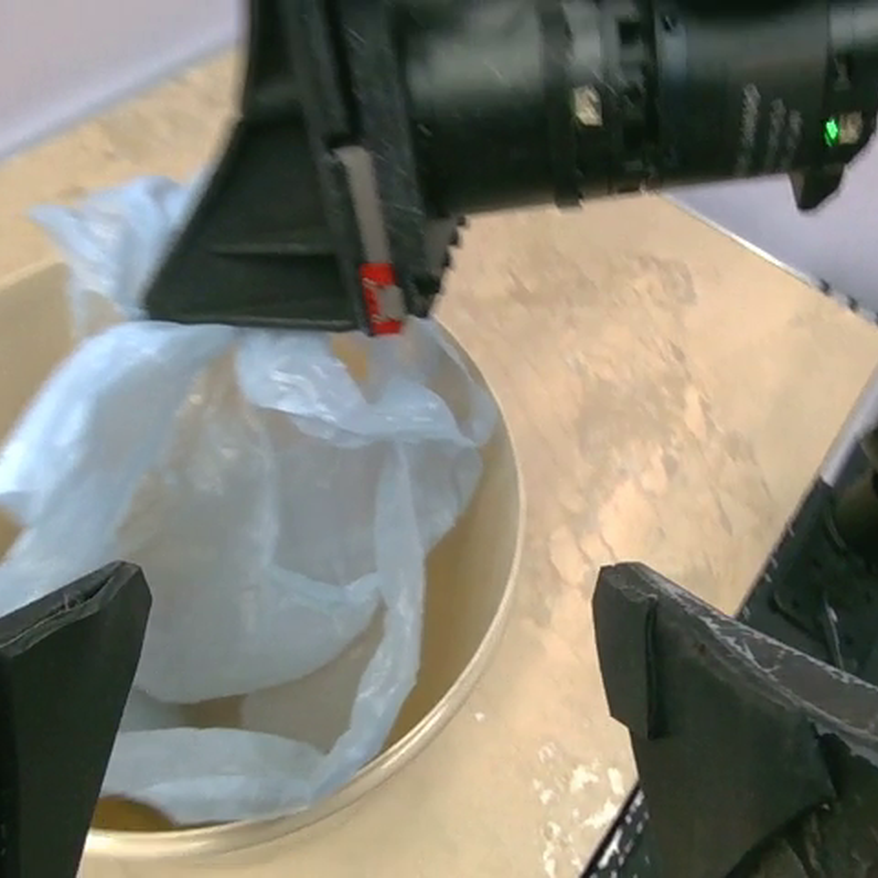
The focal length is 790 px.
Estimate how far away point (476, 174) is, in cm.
19.2
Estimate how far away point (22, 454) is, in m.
0.198
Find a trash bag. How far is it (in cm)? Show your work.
Pixel: (251, 458)
Endpoints: (2, 448), (422, 581)
Apparent size = sqrt((422 - 2)^2 + (581 - 448)^2) = 441 px
Real size: about 13.1 cm
Depth = focal length * real size / apparent size = 790 * 13.1 / 441 = 23.5 cm
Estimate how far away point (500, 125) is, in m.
0.183
